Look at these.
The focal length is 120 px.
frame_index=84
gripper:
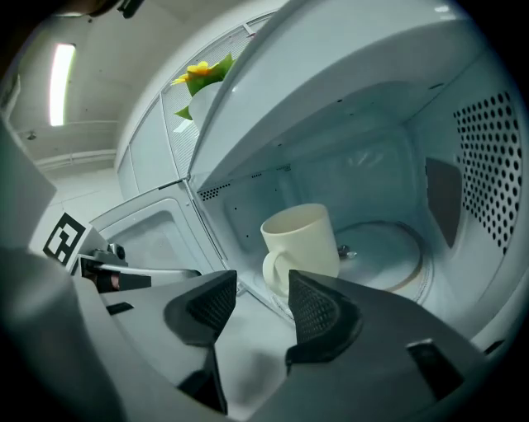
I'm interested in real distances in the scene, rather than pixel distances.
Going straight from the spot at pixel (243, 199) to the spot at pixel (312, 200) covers 19.0 cm.
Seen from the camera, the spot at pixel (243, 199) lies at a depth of 26.2 cm.
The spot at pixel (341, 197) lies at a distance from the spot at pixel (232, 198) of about 24.4 cm.
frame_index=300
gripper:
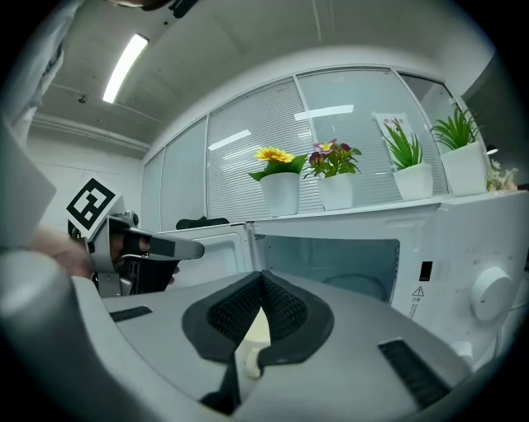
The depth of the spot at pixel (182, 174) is 141.7 cm.
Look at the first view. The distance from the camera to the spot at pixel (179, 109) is 84.1 cm.
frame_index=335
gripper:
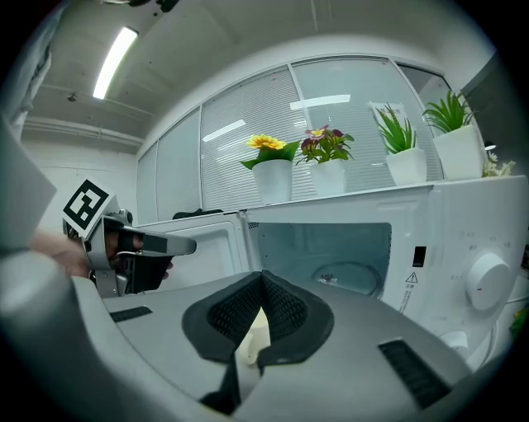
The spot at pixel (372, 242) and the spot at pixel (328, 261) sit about 14.5 cm from each other.
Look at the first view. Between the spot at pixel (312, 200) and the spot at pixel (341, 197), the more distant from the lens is the spot at pixel (312, 200).
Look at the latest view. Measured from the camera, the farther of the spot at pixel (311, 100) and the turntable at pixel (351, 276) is the spot at pixel (311, 100).
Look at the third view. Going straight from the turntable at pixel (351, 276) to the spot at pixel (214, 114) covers 171.7 cm.
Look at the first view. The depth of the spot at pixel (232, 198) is 24.0 cm.
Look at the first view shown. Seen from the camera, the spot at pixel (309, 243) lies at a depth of 12.3 cm.
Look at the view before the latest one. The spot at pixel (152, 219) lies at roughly 177.4 cm from the camera.
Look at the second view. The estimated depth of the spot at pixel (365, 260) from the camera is 29.1 cm.
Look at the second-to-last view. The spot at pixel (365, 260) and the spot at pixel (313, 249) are 19.3 cm apart.
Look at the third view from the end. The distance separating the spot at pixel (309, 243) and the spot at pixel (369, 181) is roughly 20.1 cm.
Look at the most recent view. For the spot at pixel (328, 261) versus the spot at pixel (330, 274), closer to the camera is the spot at pixel (330, 274).
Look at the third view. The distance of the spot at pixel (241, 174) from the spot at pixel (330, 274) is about 95.2 cm.
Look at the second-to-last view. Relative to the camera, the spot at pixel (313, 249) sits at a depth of 44.9 cm.
